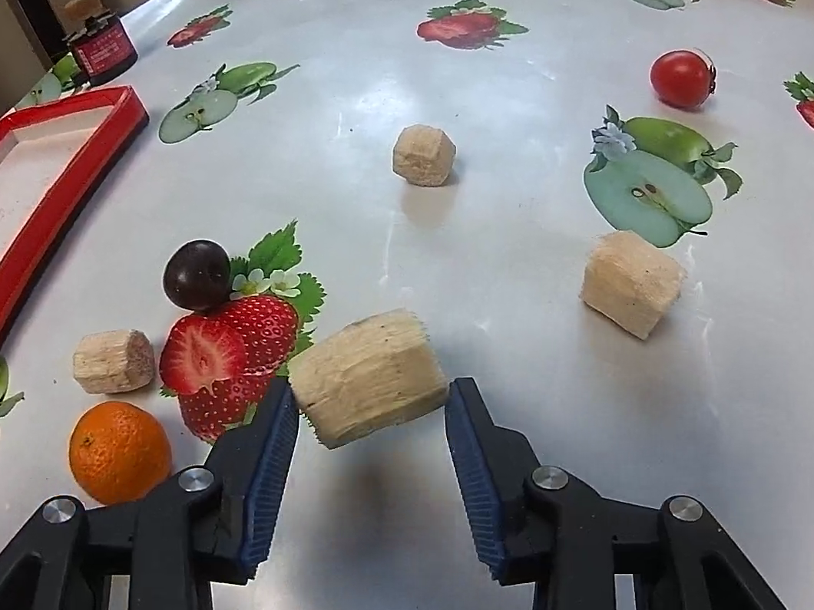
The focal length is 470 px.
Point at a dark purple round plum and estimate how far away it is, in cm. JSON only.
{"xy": [196, 275], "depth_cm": 17.0}
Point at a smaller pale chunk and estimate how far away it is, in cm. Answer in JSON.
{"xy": [631, 281], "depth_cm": 12.5}
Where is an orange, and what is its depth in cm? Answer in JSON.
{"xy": [119, 448], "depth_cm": 12.1}
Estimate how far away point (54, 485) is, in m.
0.14
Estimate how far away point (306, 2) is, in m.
0.38
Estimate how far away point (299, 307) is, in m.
0.17
